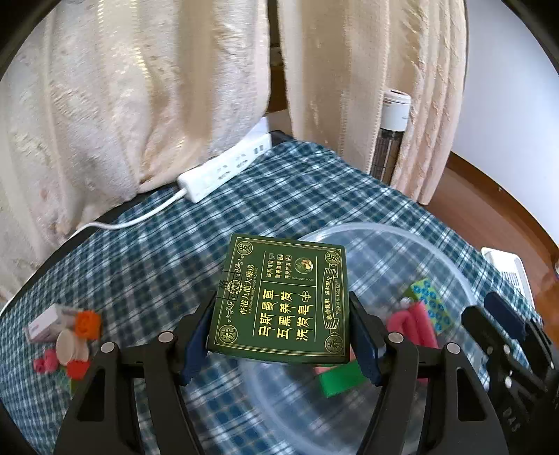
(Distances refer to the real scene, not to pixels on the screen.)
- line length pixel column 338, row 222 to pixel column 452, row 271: 0.154 metres.
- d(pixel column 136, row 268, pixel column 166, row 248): 0.052 metres.
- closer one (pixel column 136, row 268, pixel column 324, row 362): Pixel column 324, row 362.
